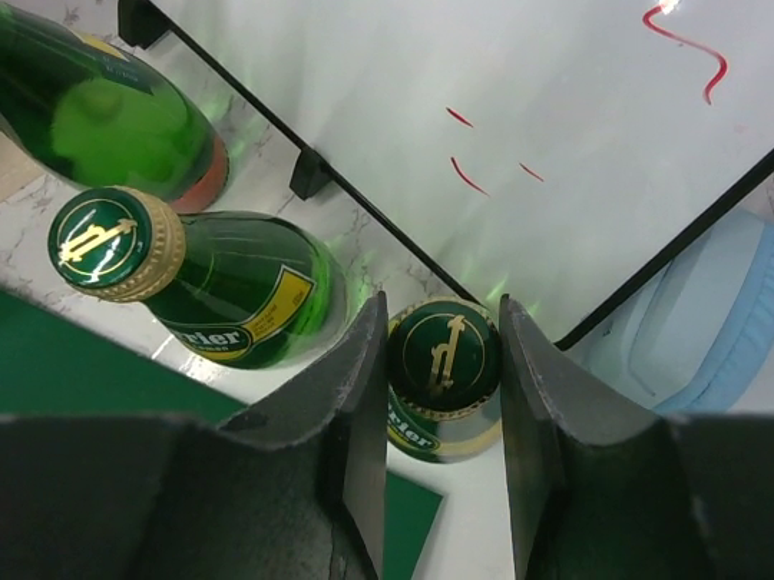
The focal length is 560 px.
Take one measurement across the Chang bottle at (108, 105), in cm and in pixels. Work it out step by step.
Actual size: about 6.1 cm
Edge pixels: (79, 182), (127, 55)
Apparent size = sqrt((127 - 79)^2 + (182 - 55)^2) = 136 px
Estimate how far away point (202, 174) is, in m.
0.289
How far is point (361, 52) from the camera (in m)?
0.262
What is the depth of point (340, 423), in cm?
7.4
